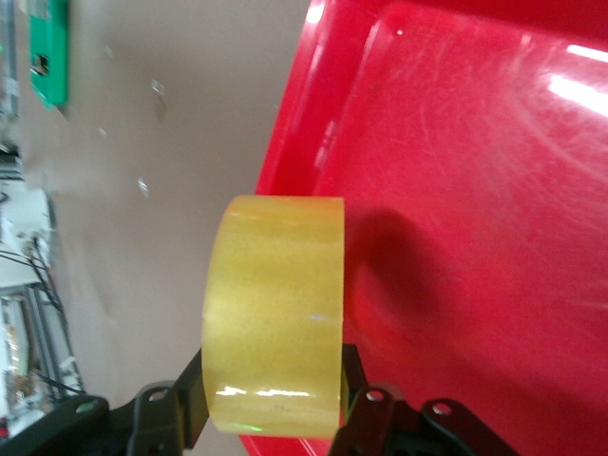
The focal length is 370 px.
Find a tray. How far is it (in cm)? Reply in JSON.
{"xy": [474, 190], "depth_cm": 16.5}
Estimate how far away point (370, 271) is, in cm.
21.2
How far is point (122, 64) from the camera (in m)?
0.509
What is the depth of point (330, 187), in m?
0.231
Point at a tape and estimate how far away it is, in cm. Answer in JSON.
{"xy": [273, 304], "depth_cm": 12.3}
